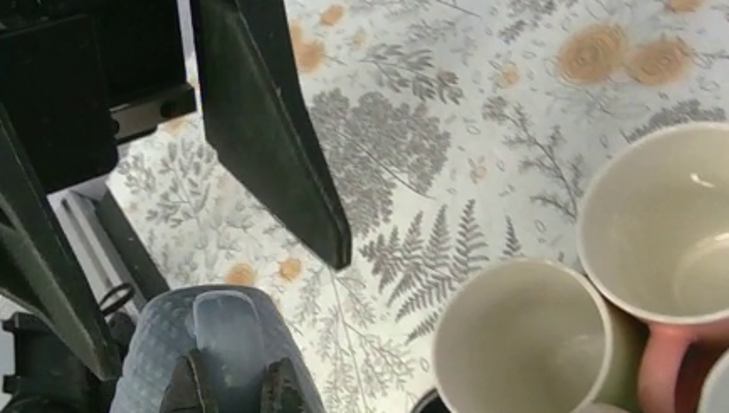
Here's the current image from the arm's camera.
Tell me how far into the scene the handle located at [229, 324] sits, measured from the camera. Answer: 14.2 cm.
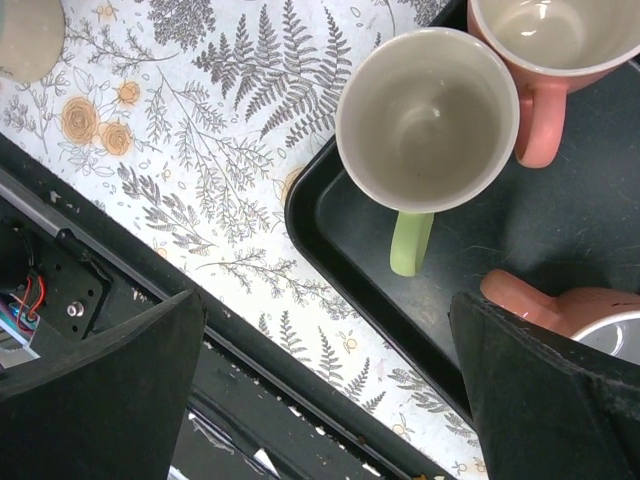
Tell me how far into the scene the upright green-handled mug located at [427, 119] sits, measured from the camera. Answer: 28.5 cm.
